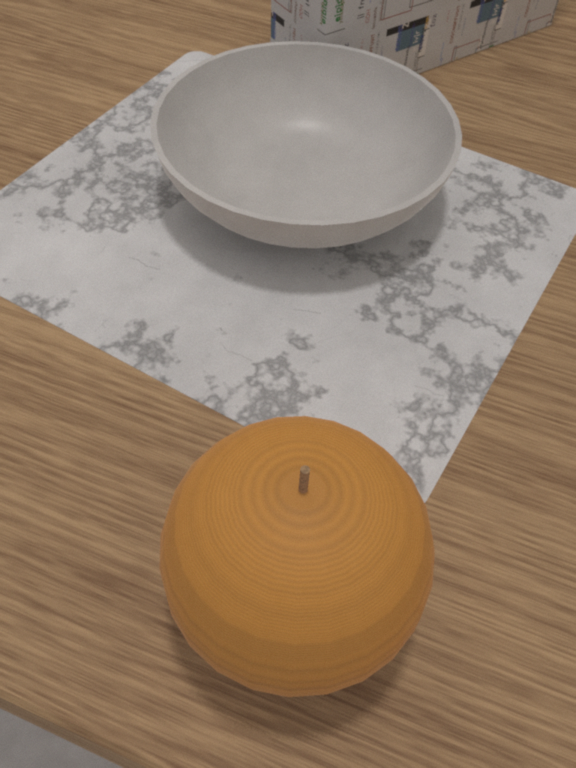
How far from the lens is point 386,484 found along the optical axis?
208 millimetres

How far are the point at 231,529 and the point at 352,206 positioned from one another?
229 mm

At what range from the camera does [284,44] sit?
401mm

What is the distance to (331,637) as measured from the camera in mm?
191

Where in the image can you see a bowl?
(305, 142)

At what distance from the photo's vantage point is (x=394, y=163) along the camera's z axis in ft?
1.292

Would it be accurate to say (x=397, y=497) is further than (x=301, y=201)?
No

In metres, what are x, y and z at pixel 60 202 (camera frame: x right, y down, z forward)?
(-0.115, -0.092, 0.380)

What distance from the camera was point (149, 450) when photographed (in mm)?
294

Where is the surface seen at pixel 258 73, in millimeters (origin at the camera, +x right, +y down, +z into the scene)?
(-16, -168, 406)

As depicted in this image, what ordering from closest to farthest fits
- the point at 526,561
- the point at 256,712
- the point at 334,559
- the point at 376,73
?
the point at 334,559 → the point at 256,712 → the point at 526,561 → the point at 376,73

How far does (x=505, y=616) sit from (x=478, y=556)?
23 mm

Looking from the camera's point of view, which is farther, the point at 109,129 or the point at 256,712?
the point at 109,129

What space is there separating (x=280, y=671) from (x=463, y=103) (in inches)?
14.41

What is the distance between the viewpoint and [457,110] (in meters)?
0.443

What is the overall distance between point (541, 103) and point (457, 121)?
118 millimetres

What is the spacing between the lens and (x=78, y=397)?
1.010ft

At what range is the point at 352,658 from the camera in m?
0.197
